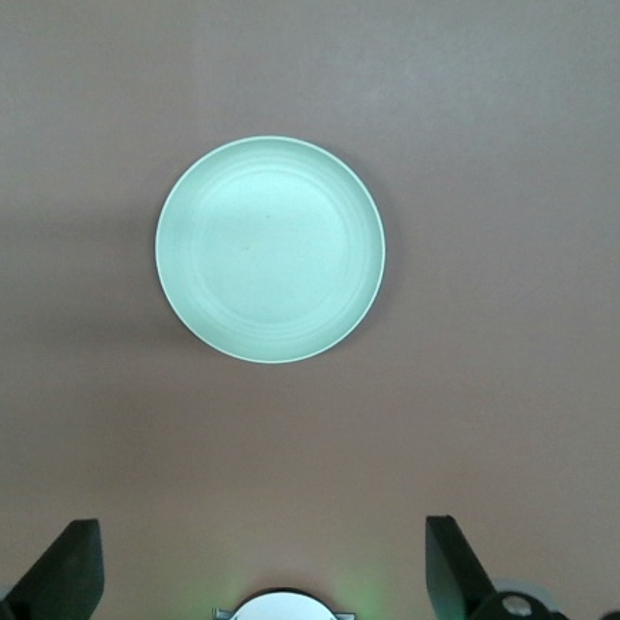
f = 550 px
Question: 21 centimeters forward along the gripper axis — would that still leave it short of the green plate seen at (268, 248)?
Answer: Yes.

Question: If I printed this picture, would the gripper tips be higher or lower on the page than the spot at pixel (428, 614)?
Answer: Higher.

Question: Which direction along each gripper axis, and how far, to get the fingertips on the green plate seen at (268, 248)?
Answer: 1.8 centimeters to the left, 9.2 centimeters up, 40.6 centimeters forward.

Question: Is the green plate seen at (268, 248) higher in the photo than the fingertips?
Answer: Yes.

